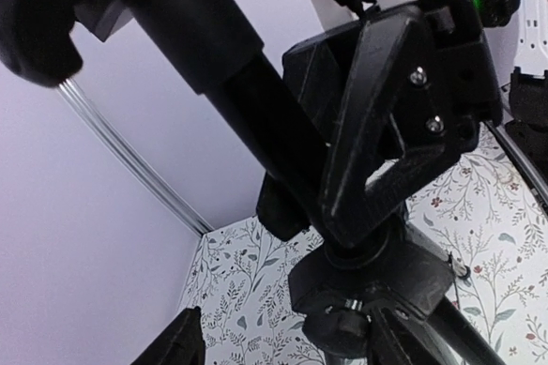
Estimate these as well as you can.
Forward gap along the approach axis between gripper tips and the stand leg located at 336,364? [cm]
3.6

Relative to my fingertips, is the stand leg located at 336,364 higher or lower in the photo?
lower

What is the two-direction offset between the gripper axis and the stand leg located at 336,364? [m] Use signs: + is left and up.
(-0.031, -0.095)

